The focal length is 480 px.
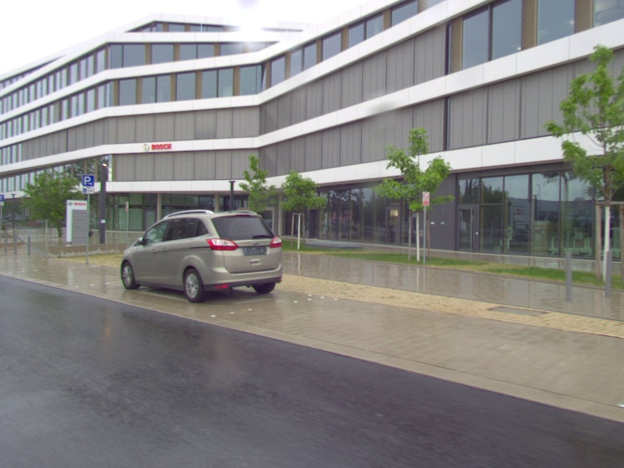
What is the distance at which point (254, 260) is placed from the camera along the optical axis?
8904mm

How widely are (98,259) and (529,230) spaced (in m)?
19.6

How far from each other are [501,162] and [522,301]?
16.3m

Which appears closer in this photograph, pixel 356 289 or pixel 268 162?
pixel 356 289

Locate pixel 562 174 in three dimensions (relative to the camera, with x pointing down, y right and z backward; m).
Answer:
(-2.69, 11.64, -21.58)

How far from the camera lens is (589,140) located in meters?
19.4

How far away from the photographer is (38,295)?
10.3 metres

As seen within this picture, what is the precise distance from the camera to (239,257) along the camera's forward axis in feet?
28.6

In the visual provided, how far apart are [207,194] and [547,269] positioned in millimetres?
46113

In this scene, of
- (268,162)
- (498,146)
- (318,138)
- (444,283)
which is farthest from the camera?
(268,162)

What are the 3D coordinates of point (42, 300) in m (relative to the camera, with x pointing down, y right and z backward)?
(1.25, -5.17, -9.66)

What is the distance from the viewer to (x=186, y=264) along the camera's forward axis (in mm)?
9053

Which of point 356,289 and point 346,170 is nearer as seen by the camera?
point 356,289

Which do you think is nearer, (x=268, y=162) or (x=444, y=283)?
(x=444, y=283)

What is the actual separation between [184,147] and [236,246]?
4615cm

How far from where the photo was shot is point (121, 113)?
2197 inches

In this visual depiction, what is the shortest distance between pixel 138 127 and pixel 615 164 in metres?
52.6

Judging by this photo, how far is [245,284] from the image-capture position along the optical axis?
8.76 metres

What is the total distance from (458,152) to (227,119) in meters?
30.9

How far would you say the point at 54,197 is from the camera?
44303mm

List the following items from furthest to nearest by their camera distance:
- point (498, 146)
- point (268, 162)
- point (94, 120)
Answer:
point (94, 120) > point (268, 162) > point (498, 146)

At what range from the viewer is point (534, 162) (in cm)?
2201

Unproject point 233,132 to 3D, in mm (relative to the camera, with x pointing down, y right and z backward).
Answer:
(-10214, -8064, -50151)
